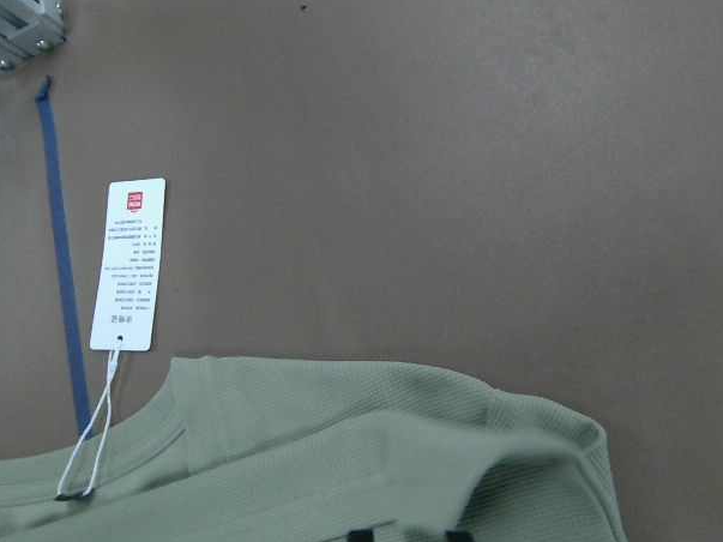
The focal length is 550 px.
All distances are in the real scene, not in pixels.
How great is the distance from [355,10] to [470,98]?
0.088 metres

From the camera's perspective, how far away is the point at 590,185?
25.6 centimetres

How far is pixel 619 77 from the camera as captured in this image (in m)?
0.260

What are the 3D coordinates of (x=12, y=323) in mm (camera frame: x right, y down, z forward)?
(-216, 32, 344)

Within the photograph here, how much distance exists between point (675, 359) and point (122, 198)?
0.305 metres

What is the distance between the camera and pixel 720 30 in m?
0.250

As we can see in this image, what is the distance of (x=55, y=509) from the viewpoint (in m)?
0.311

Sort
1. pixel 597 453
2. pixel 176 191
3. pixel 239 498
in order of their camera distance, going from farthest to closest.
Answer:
pixel 176 191 → pixel 239 498 → pixel 597 453

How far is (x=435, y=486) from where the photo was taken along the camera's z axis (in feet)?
0.806

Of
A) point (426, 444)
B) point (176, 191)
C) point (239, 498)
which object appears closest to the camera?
point (426, 444)

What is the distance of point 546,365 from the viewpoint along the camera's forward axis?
248mm

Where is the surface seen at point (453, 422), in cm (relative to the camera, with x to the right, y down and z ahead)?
(4.2, 6.9, 25.3)

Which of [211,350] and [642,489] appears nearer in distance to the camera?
[642,489]

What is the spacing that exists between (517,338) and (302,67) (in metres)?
0.189

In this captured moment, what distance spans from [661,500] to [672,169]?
0.464 ft

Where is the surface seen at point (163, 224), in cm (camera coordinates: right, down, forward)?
(-11.5, -2.7, 32.3)

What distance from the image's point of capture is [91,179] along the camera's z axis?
1.129ft

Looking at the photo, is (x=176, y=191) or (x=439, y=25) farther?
(x=176, y=191)

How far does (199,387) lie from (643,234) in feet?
0.754

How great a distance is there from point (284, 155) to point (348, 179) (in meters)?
0.041

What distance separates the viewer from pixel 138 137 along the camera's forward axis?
33.9 centimetres

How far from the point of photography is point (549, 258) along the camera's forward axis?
0.839 feet

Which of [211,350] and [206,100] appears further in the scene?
[206,100]
